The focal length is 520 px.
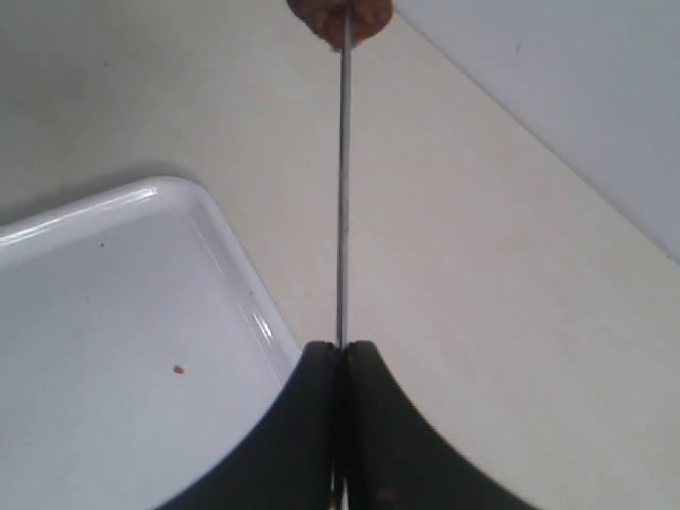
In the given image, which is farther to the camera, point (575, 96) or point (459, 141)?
point (459, 141)

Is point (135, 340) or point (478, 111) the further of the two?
point (478, 111)

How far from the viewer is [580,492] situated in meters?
0.24

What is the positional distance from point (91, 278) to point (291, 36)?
0.25 metres

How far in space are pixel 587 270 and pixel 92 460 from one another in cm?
28.0

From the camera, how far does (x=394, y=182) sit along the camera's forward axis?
1.123ft

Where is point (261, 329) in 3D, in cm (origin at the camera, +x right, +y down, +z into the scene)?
(-3.9, 4.9, 27.0)

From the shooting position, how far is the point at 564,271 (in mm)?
314

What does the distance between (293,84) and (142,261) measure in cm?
17.7

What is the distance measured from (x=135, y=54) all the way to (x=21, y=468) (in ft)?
0.94

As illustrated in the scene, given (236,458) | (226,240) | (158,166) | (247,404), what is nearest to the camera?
(236,458)

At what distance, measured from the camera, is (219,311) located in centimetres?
27.6

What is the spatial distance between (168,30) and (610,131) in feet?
1.07

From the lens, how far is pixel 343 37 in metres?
0.10

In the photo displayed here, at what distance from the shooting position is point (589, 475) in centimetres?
24.8

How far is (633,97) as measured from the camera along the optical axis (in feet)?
1.01

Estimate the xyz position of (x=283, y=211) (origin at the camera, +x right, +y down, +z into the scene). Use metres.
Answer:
(-0.034, -0.013, 0.320)

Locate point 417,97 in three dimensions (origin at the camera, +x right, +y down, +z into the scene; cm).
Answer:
(5.9, -10.2, 39.3)

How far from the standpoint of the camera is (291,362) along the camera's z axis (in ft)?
0.84

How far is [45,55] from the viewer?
0.38m

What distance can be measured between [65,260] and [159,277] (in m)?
0.05

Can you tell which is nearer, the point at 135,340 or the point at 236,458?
the point at 236,458

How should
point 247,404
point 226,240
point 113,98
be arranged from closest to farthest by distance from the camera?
point 247,404, point 226,240, point 113,98
